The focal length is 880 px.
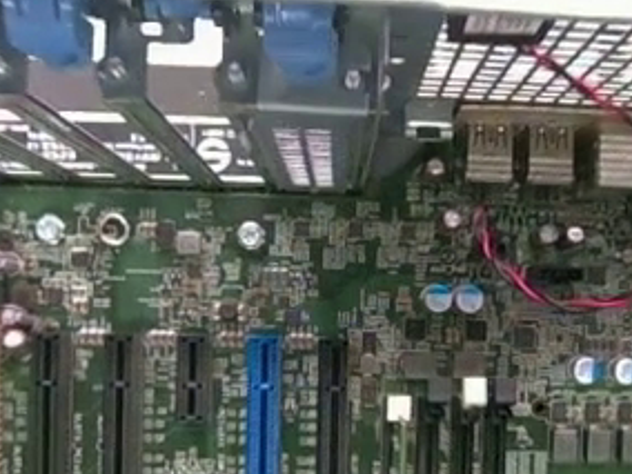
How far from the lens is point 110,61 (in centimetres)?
16.1

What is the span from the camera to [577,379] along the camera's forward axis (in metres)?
0.253

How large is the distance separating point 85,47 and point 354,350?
0.137 metres

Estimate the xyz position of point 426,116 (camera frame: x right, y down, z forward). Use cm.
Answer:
(3.0, -3.2, 24.0)

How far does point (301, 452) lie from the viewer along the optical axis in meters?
0.261

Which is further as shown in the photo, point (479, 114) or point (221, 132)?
point (479, 114)

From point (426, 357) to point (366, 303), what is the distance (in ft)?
0.080

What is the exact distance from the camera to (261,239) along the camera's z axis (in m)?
0.266

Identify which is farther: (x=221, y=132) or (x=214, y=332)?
(x=214, y=332)

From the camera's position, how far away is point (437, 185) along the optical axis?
0.267 m

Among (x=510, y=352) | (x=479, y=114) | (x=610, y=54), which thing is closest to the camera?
(x=610, y=54)

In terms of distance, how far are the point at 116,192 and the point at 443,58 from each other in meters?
0.116

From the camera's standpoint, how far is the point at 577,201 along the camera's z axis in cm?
26.5

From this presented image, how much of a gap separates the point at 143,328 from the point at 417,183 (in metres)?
0.093

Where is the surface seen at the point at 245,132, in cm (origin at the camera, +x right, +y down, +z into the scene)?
(-1.4, -2.1, 18.3)

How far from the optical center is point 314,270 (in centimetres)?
26.6

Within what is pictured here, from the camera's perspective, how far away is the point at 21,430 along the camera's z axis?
0.865 ft

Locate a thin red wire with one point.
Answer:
(599, 303)
